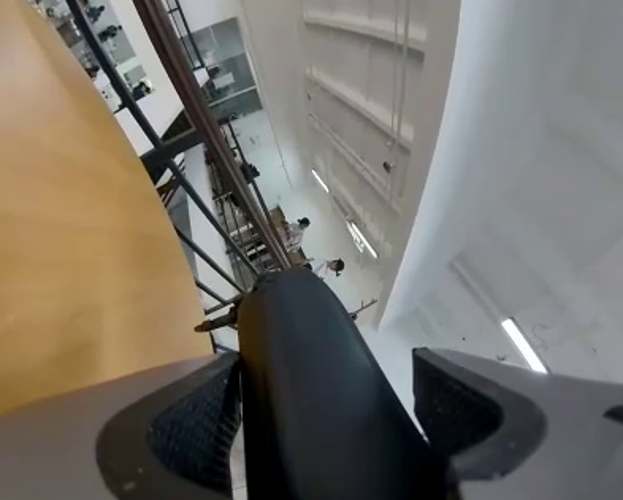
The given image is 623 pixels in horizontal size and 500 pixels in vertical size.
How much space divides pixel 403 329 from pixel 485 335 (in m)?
2.177

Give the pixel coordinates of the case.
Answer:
(321, 470)

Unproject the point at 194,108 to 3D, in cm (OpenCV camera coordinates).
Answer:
(-42.5, -50.0, 73.6)

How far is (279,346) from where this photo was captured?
0.320 feet

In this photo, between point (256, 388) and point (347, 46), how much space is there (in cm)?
512.2

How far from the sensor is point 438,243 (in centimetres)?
282.0

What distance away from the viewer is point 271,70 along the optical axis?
488.1cm

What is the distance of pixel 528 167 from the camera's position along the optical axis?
1.856 m

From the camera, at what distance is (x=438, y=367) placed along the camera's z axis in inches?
3.05

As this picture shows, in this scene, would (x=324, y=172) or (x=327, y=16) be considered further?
(x=324, y=172)

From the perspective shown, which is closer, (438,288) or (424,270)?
(424,270)

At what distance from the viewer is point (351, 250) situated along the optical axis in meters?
6.245

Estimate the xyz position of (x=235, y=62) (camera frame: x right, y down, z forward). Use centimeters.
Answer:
(-185.3, -439.4, 465.0)

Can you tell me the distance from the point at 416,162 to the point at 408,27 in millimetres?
2158

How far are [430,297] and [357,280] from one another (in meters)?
1.827

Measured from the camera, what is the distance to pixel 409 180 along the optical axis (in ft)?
5.962

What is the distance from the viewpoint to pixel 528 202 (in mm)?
2031

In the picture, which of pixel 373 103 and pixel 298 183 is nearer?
pixel 373 103
